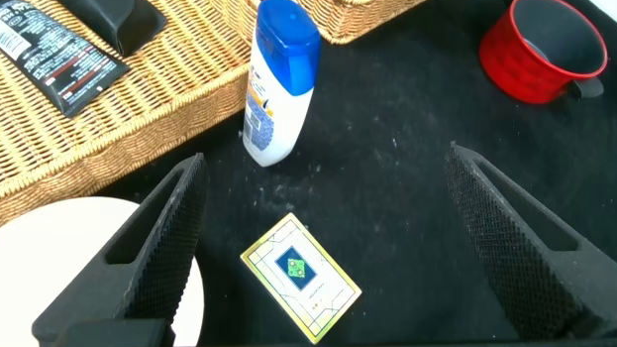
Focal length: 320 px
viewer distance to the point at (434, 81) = 43.5 cm
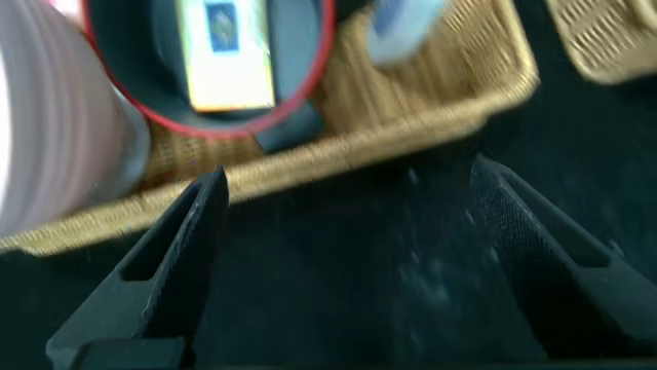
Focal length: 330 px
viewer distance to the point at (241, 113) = 26.1 cm
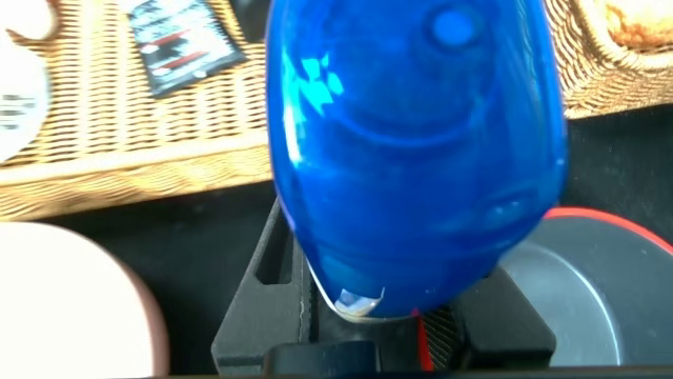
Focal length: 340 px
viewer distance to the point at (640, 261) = 19.3 cm
